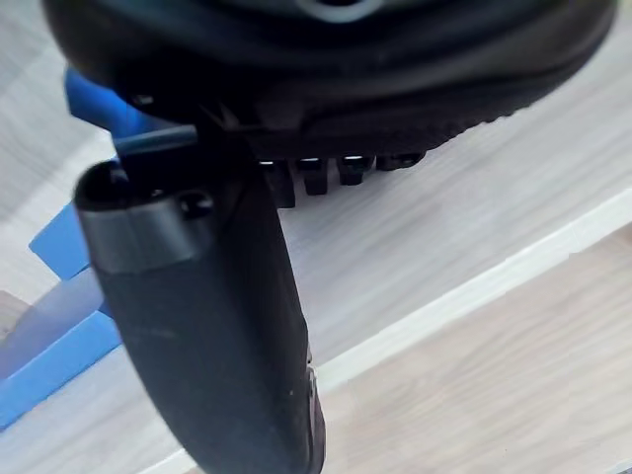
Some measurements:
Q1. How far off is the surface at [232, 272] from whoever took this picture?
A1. 5.4 centimeters

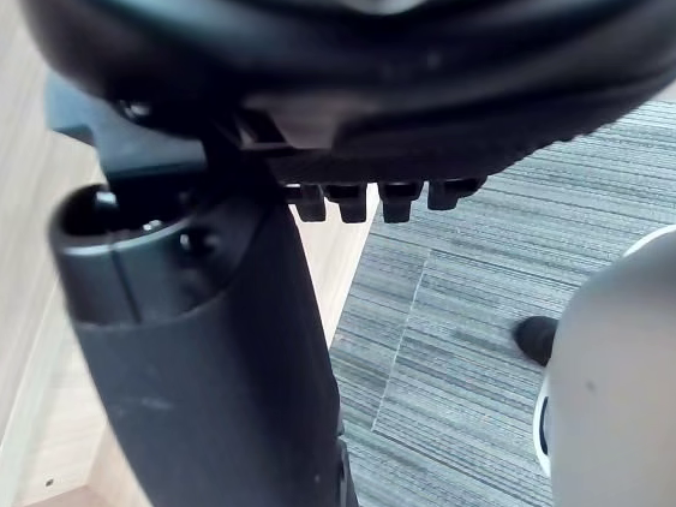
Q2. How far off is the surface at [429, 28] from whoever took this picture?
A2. 4.2 centimeters

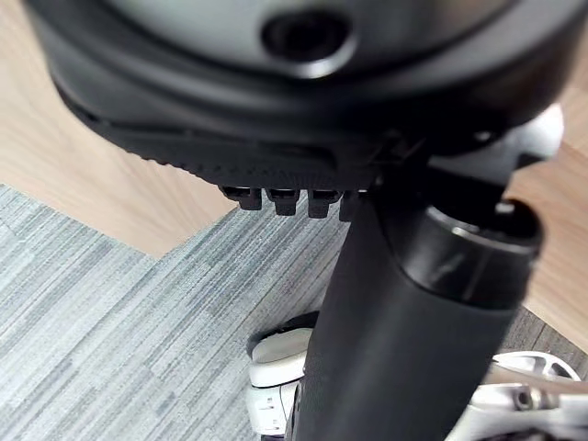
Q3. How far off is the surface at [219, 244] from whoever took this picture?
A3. 61.3 centimeters

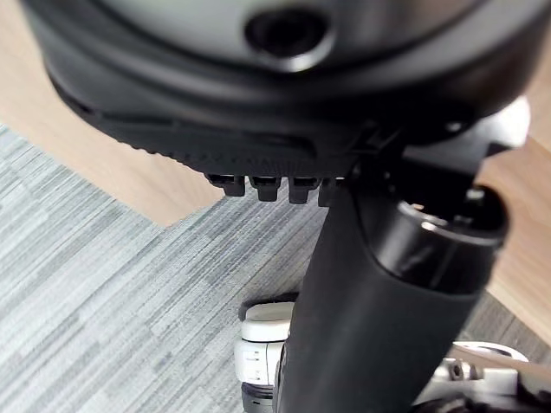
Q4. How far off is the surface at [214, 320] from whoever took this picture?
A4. 57.3 centimeters

